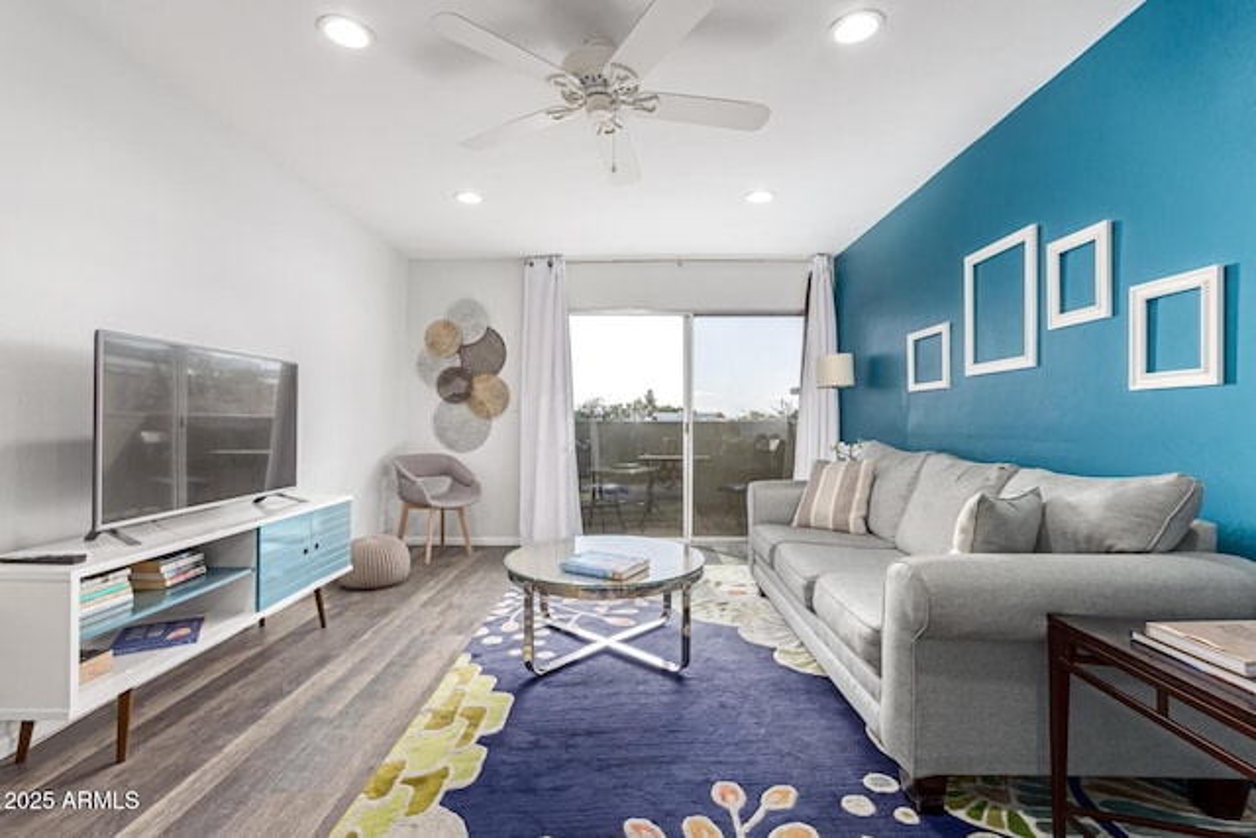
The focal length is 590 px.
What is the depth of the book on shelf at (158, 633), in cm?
211.3
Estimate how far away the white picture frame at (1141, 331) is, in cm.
184.4
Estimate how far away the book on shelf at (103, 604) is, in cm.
181.8
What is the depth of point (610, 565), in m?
2.369
